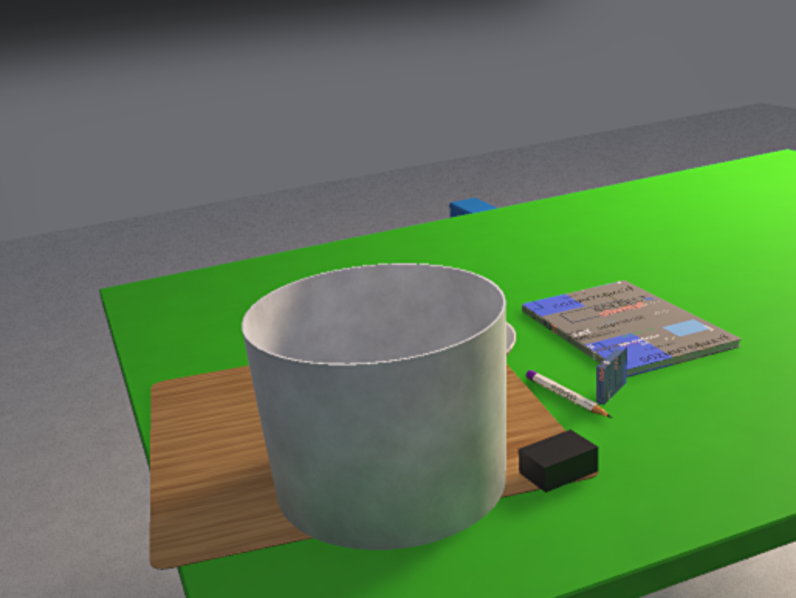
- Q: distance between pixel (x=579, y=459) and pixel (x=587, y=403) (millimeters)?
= 130
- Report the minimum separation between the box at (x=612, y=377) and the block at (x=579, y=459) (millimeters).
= 104
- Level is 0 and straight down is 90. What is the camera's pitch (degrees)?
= 21
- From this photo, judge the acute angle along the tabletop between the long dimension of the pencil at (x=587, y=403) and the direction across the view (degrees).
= 59
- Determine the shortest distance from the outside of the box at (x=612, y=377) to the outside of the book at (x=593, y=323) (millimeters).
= 8
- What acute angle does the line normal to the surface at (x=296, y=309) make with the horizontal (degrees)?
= 2
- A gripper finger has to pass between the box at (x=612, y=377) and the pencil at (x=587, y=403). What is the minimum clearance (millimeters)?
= 10
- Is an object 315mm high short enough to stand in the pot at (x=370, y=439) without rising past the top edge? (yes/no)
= No
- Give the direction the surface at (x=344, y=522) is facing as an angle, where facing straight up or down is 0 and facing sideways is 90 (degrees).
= 87
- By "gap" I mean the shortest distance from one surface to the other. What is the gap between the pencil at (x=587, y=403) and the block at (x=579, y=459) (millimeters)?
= 74
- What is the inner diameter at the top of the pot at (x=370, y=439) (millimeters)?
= 226
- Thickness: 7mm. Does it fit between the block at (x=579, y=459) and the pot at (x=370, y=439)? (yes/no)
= Yes
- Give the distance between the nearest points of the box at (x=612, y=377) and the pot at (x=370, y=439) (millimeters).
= 137
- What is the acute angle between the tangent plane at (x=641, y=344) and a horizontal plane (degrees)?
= 0
